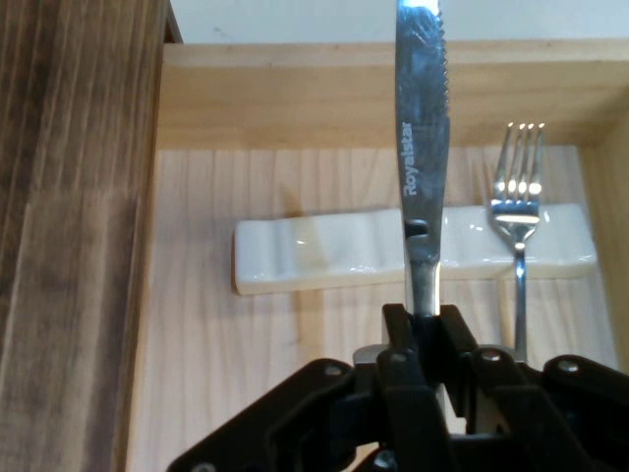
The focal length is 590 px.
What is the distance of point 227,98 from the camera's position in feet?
1.15

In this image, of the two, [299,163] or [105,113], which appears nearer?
[105,113]

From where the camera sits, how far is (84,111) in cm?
28.3

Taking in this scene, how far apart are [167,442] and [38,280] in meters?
0.13

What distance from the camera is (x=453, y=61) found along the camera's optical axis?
325mm

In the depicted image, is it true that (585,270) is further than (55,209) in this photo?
Yes

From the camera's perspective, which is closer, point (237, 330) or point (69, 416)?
point (69, 416)

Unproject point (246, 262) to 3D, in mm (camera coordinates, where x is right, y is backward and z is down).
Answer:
(-41, -349, 16)

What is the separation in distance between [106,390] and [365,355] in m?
0.13

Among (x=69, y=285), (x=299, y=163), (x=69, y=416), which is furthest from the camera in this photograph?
(x=299, y=163)

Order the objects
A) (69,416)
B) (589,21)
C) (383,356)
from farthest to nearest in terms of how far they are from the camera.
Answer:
(589,21) > (69,416) > (383,356)

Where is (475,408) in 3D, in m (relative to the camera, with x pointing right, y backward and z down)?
(0.035, -0.132, 0.038)

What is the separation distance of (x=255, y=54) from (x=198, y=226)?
0.375 ft

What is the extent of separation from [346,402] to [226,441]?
0.102ft

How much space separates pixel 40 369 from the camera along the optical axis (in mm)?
236

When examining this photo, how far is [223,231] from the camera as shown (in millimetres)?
377

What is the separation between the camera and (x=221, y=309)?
1.171 ft

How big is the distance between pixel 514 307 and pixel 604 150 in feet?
0.38

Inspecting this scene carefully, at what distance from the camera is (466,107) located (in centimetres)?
35.9

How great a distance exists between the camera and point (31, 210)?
0.26 m

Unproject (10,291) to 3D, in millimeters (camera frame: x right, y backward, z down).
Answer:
(-126, -249, 23)

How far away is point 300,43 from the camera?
33.2 centimetres

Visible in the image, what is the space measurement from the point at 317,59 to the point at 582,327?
0.22 m
